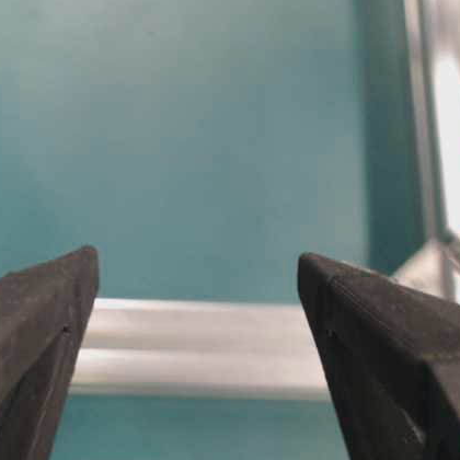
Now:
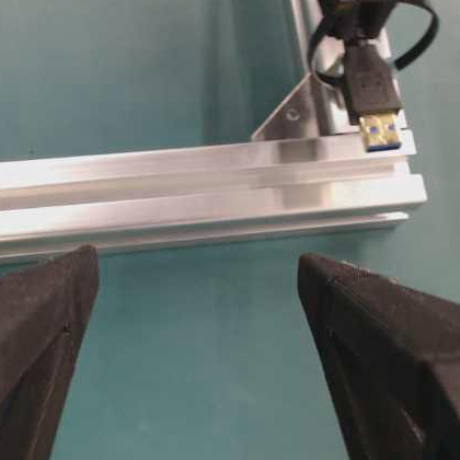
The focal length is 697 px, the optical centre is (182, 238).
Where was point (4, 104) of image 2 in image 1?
[124, 229]
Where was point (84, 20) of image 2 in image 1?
[211, 151]
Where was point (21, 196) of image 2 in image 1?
[137, 337]
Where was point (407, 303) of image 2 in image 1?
on the gripper
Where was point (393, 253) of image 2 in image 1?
out of view
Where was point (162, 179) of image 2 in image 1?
[281, 338]
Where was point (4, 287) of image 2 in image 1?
on the gripper
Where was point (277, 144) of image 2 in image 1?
hidden
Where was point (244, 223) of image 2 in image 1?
hidden
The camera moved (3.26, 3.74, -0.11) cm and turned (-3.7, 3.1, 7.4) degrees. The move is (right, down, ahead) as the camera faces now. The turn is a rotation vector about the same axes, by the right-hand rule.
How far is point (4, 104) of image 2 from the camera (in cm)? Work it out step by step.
Match in image 1: (124, 229)
Lens distortion: small
Without the rotation = (124, 229) rotated by (3.7, -3.1, -7.4) degrees = (82, 194)
Parallax in y = 194 - 104 = 90 px
Pixels from centre = 194 - 238 = -44 px
Depth = (focal length * move down - pixels from centre * move ahead) / parallax = (697 * 3.74 - (-44) * (-0.11)) / 90 = (2606.78 - 4.84) / 90 = 2601.94 / 90 = 28.9 cm
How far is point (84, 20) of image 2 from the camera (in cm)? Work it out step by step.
Match in image 1: (211, 151)
Lens distortion: small
Without the rotation = (211, 151) rotated by (3.7, -3.1, -7.4) degrees = (159, 104)
Parallax in y = 104 - 20 = 84 px
Pixels from centre = 104 - 238 = -134 px
Depth = (focal length * move down - pixels from centre * move ahead) / parallax = (697 * 3.74 - (-134) * (-0.11)) / 84 = (2606.78 - 14.74) / 84 = 2592.04 / 84 = 30.9 cm
